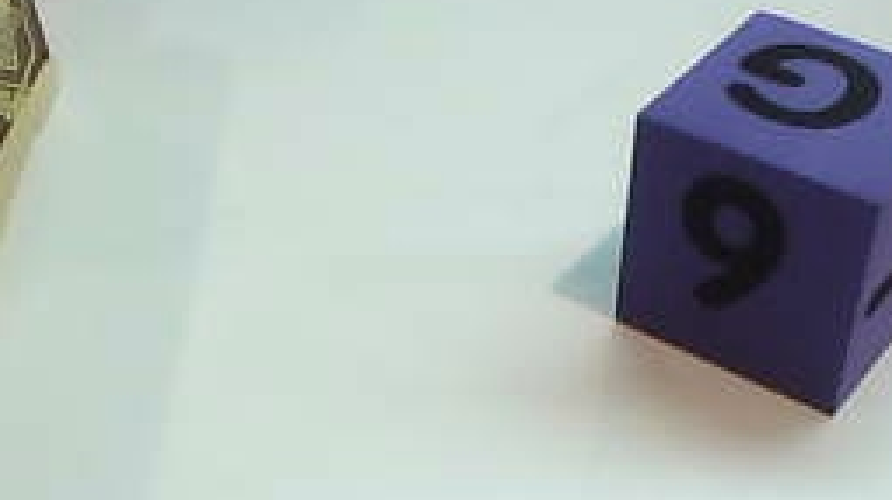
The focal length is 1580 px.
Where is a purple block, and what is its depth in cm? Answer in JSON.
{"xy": [795, 176], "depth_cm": 28.1}
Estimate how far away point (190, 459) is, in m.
0.287
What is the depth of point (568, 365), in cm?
31.2
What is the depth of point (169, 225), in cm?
34.2
